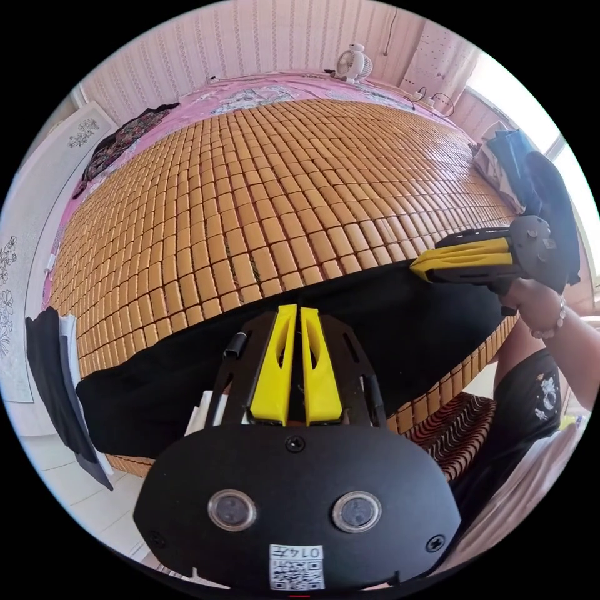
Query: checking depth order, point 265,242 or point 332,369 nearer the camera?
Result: point 332,369
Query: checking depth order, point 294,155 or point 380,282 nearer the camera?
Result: point 380,282
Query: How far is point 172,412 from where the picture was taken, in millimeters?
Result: 148 mm
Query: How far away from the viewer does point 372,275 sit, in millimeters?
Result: 186 mm
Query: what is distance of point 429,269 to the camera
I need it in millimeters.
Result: 160 mm
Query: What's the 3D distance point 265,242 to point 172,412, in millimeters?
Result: 227 mm
